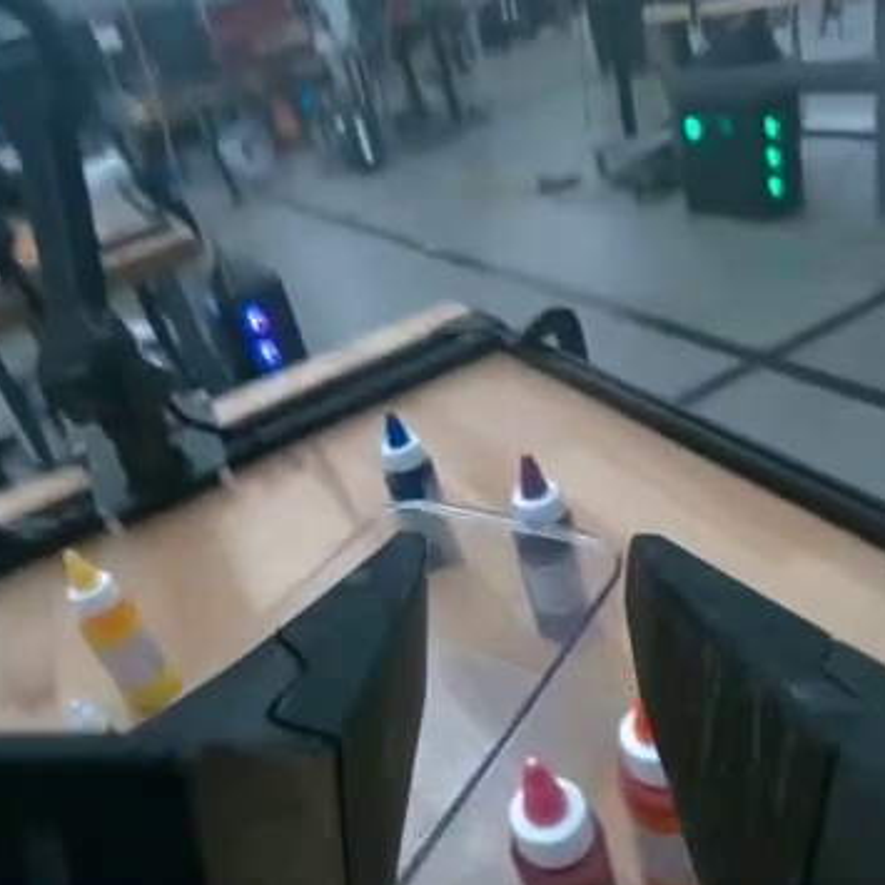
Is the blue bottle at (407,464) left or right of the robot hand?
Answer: left
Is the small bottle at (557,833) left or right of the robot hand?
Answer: right
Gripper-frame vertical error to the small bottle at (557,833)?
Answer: down: 16.2 centimetres
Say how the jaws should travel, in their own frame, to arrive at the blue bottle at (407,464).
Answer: left: 4.5 centimetres; down: 14.5 centimetres; forward: 39.9 centimetres
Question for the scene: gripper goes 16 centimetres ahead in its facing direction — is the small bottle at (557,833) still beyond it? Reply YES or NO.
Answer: NO
